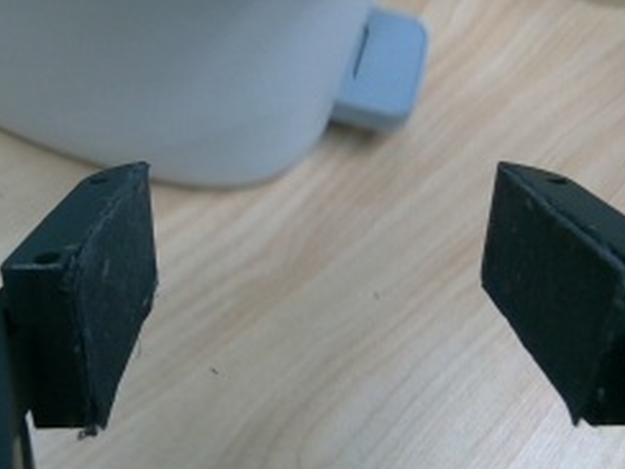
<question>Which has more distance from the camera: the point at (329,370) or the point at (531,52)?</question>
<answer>The point at (531,52).</answer>
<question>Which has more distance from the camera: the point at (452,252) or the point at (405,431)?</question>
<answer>The point at (452,252).</answer>
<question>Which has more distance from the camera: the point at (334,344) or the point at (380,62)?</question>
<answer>The point at (380,62).</answer>
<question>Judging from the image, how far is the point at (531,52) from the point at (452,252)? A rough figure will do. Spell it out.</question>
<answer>Fifteen centimetres.</answer>
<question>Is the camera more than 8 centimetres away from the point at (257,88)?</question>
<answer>Yep.</answer>
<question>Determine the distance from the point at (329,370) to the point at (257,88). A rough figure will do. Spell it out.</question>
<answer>Ten centimetres.</answer>
